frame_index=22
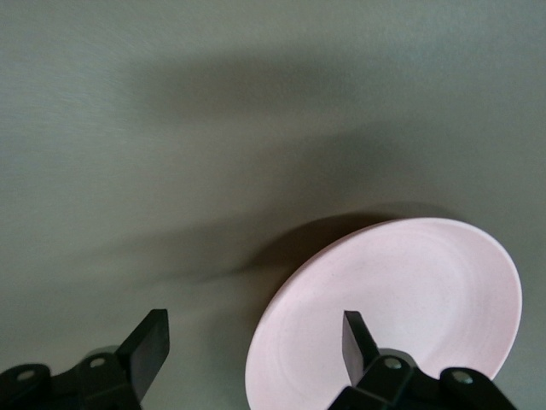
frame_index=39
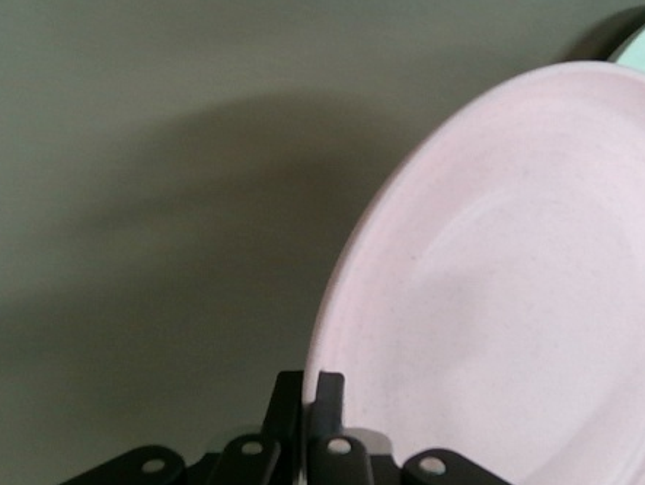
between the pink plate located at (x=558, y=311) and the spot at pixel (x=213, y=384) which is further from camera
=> The spot at pixel (x=213, y=384).
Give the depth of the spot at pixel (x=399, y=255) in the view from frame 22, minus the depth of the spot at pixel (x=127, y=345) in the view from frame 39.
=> -2.1 inches.
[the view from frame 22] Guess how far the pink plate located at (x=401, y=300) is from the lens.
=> 9.5 inches.
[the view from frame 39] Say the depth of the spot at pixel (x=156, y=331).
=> 11.1 inches.
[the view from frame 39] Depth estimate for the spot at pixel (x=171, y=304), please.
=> 11.0 inches.
